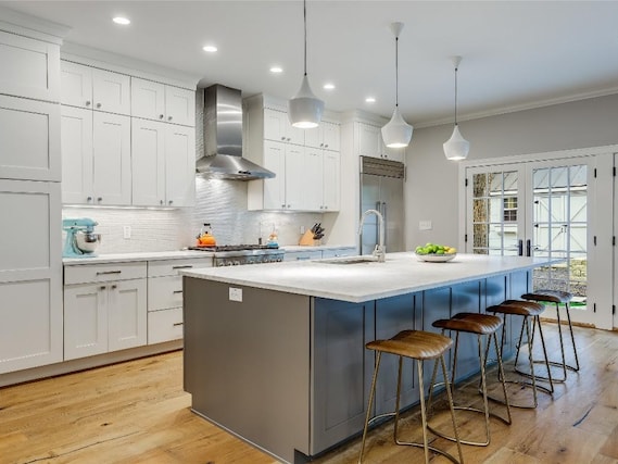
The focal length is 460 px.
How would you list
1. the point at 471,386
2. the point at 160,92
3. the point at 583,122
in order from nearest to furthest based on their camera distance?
the point at 471,386, the point at 160,92, the point at 583,122

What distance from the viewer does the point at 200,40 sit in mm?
3771

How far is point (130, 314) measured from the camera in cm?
390

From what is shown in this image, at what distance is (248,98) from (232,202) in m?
1.25

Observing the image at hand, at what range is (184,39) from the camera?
12.3ft

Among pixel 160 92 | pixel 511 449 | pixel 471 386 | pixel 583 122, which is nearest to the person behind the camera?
pixel 511 449

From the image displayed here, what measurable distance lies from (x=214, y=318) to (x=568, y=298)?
2.70 meters

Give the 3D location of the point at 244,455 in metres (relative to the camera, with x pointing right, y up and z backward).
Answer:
(-0.32, -1.11, -2.29)

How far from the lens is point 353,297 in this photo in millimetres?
1872

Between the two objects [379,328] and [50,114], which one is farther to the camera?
[50,114]

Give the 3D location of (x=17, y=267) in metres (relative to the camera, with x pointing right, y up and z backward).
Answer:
(-2.08, -0.26, -3.31)

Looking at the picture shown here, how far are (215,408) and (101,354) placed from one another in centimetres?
164

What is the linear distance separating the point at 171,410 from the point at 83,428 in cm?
49

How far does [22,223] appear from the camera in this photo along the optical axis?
3334mm

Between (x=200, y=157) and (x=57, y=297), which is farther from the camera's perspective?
(x=200, y=157)

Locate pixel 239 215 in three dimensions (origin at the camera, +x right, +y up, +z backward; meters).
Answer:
(-0.82, 0.19, -5.48)

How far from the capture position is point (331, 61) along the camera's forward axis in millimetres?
4237

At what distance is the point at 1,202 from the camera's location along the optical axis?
3247mm

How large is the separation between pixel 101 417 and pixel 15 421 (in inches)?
19.4

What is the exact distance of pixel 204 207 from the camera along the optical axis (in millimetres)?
5119

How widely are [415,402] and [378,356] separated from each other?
2.86ft

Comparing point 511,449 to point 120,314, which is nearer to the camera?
point 511,449

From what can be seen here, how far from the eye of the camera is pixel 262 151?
17.5ft
